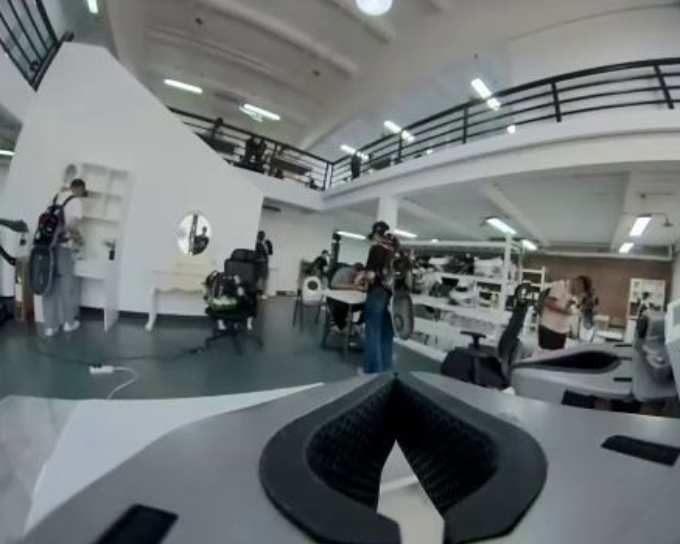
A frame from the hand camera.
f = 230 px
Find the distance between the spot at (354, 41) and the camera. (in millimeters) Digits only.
3976
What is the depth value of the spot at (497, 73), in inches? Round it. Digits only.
140
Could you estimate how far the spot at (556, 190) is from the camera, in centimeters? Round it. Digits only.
243
